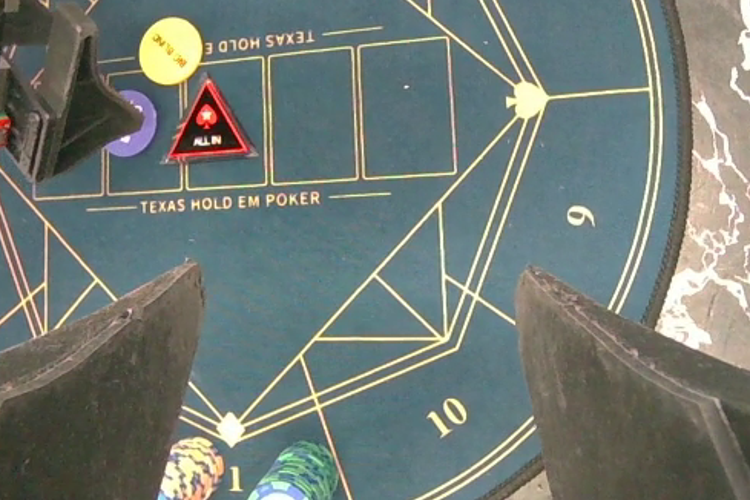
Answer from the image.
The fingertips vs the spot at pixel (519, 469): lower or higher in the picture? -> higher
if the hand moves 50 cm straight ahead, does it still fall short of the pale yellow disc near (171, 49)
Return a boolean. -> false
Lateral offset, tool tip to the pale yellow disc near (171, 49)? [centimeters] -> 13.4 cm to the left
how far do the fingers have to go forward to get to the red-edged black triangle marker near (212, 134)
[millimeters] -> 219 mm
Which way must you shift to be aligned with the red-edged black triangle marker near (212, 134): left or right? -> left
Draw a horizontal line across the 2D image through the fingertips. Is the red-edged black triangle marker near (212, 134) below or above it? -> above
